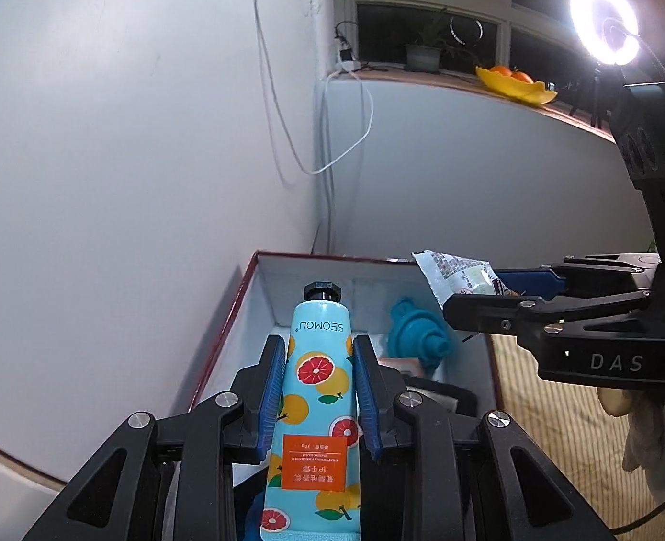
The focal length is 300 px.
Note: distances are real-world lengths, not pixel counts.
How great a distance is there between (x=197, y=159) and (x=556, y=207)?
0.761 m

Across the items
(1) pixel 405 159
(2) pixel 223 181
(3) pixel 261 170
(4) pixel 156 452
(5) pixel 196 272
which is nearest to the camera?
(4) pixel 156 452

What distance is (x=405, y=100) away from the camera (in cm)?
48.8

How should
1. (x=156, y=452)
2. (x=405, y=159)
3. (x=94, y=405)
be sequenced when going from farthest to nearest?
(x=405, y=159) > (x=94, y=405) > (x=156, y=452)

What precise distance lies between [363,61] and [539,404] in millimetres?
1302

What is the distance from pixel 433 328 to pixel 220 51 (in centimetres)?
27.9

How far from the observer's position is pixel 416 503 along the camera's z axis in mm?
46

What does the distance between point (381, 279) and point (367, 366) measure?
0.480 ft

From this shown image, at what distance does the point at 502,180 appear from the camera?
556 mm

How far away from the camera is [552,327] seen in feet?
0.287

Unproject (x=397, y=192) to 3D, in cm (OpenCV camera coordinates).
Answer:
(14.2, -16.9, 61.8)

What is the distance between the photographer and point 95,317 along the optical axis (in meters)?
0.092

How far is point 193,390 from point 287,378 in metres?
0.109

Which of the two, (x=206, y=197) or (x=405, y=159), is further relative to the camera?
(x=405, y=159)

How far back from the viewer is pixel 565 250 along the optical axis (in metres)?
0.636

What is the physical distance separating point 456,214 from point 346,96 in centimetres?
35.5

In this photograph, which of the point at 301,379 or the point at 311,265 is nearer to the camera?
the point at 301,379

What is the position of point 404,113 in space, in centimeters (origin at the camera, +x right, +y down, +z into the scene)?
(14.3, -30.2, 50.5)

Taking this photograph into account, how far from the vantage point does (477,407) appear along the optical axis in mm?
164

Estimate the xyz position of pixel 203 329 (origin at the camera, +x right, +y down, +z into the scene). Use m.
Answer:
(-0.089, 0.041, 0.189)

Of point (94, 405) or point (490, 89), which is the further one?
point (490, 89)

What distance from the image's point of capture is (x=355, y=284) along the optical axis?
254 mm

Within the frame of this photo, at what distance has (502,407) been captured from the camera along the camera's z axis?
5.55 inches
